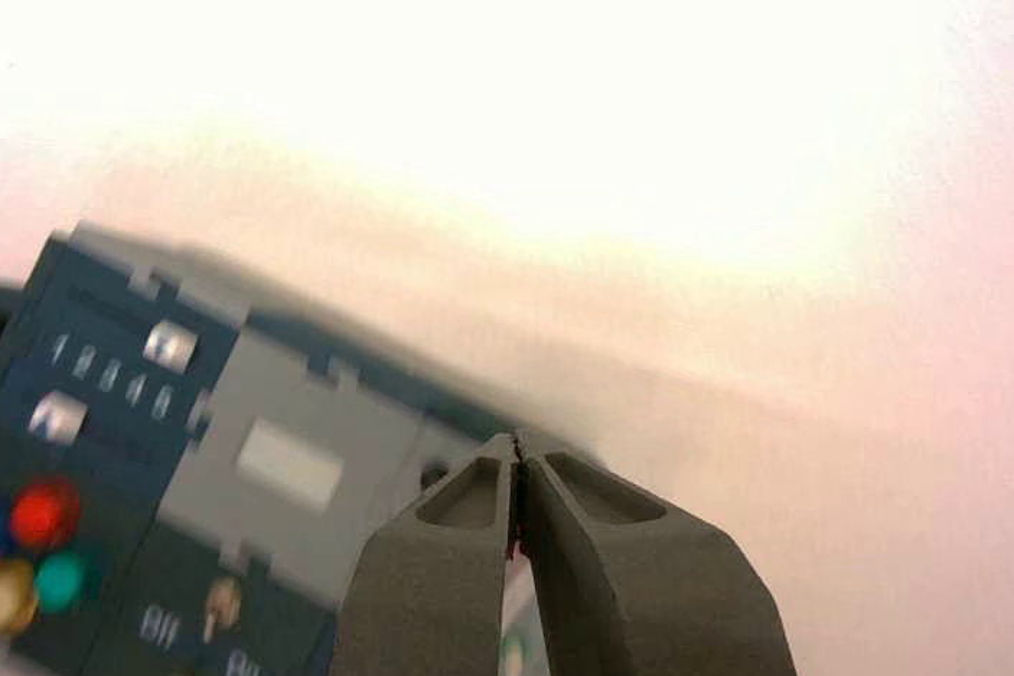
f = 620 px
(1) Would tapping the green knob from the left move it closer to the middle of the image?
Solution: yes
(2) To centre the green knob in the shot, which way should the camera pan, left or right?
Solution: left
